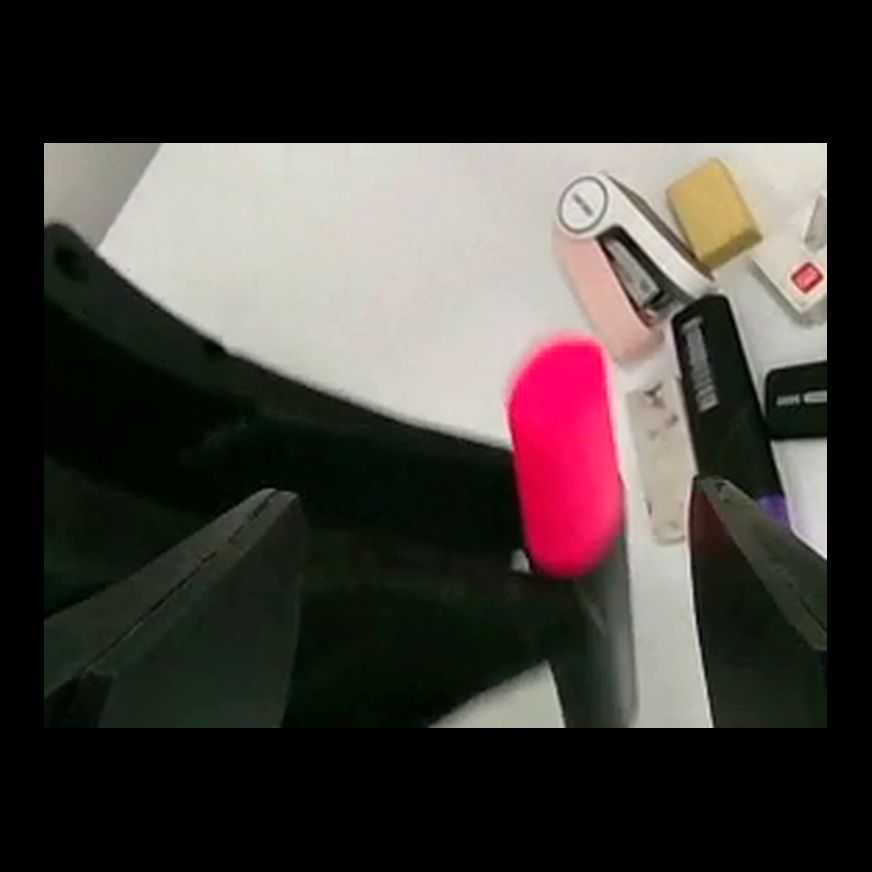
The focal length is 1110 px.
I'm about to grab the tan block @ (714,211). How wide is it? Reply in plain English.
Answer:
A grasp on the tan block @ (714,211) requires a jaw opening of about 2.4 cm.
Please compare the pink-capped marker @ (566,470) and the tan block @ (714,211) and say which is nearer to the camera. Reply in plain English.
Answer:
Between the pink-capped marker @ (566,470) and the tan block @ (714,211), the one that comes first in depth is the pink-capped marker.
